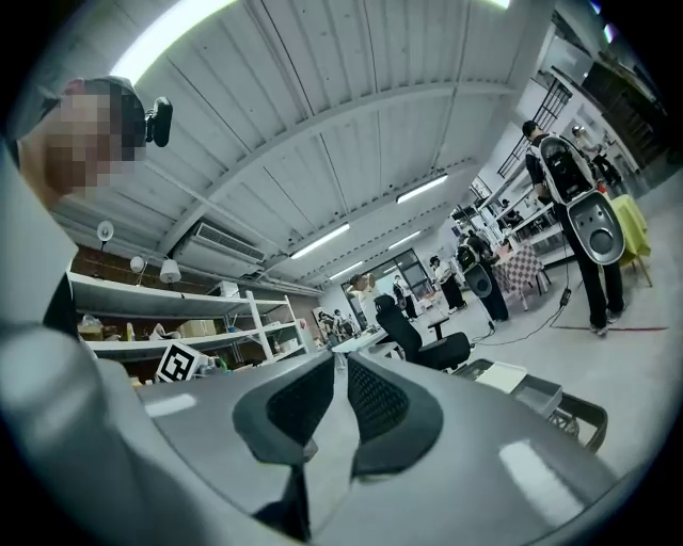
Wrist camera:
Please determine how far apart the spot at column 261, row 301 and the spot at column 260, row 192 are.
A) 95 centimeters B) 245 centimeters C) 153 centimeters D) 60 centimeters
C
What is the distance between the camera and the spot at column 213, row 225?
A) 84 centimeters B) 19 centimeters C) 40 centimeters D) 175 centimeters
D
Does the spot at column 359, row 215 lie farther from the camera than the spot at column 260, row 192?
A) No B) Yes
B
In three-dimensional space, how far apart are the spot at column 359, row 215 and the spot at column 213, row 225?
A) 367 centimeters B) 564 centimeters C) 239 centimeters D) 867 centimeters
C
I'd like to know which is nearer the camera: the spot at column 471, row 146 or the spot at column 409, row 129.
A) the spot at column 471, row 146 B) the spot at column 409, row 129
B
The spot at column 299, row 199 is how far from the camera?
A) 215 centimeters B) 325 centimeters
A
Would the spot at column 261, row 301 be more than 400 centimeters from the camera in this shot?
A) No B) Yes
A
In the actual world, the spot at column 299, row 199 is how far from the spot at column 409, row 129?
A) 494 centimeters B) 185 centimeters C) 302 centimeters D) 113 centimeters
B
